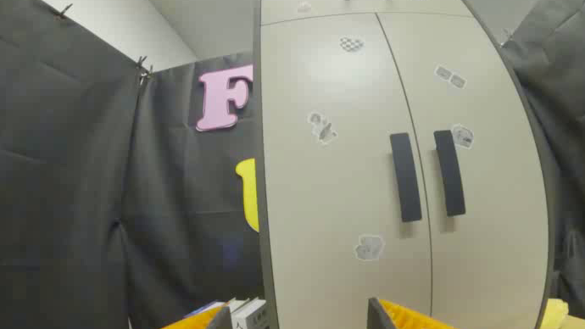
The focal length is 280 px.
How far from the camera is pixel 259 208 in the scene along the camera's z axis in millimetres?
445

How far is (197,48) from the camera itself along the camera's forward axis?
260.1 cm

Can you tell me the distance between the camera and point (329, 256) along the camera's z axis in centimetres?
40.4

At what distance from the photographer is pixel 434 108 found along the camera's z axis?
0.415 meters

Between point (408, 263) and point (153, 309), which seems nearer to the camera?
point (408, 263)

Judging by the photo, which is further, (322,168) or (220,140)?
(220,140)

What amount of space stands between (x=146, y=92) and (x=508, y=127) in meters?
1.376

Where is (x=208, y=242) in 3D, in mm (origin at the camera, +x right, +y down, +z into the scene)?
(-319, 333, 959)

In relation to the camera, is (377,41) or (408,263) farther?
(377,41)

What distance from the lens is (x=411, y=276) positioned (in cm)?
36.6

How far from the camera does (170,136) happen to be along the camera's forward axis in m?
1.092

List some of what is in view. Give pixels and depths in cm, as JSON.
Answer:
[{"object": "shoe cabinet", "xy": [348, 306], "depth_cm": 37.7}]

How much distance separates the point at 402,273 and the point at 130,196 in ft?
3.415

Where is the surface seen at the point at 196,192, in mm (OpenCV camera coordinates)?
(-380, 121, 1016)

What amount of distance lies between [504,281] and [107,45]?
1.596 metres

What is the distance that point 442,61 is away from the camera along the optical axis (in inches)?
17.05

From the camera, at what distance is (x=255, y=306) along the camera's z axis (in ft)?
1.847

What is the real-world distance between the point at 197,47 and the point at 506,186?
9.852 feet
